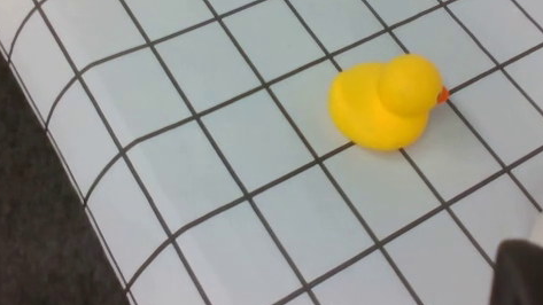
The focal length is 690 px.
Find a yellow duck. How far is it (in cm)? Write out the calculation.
Position in the image: (385, 103)
Edges: (331, 117), (443, 92)
Size in pixels = sqrt((443 - 331)^2 + (117 - 92)^2) = 115 px
Real size: about 5.5 cm
Distance from the camera = focal length * real size / size in pixels = 690 * 5.5 / 115 = 33.0 cm
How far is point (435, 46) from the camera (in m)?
0.391
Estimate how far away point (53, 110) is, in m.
0.348
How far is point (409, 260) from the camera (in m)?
0.319
